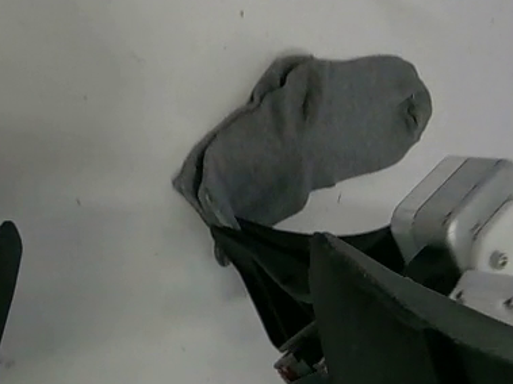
Query: Tell me how far the end effector's fingertips are from the grey sock at pixel (322,123). (in millimeters) Roughly is fine.
Result: 245 millimetres.
